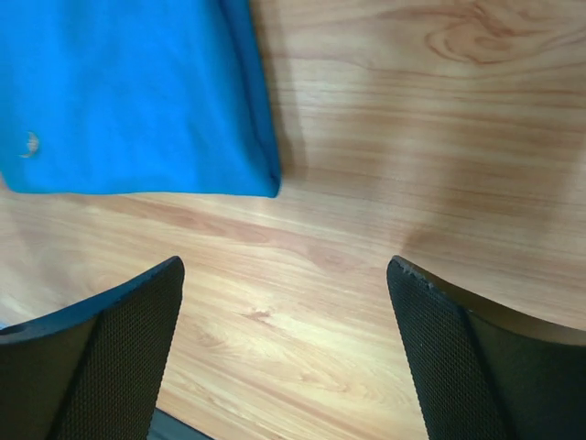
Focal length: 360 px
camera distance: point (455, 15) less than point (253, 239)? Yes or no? yes
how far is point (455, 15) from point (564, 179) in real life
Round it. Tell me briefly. About 6 cm.
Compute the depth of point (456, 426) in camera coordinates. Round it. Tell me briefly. The depth is 9 cm.
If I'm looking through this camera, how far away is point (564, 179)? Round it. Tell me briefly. It's 11 cm away.
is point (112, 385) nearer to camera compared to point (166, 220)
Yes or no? yes
